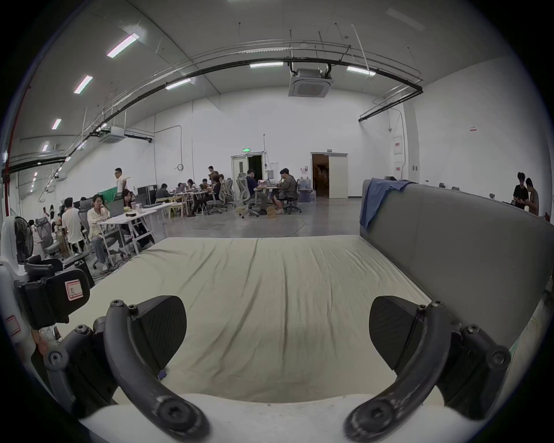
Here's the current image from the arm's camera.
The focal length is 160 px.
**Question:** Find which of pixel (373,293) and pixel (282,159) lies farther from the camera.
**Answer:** pixel (282,159)

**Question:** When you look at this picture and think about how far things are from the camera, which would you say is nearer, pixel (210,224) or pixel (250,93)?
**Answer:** pixel (210,224)

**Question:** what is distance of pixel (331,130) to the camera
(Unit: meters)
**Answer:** around 6.47 meters

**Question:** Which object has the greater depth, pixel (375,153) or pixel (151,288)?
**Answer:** pixel (375,153)

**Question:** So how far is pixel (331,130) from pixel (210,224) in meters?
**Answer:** around 6.46 meters

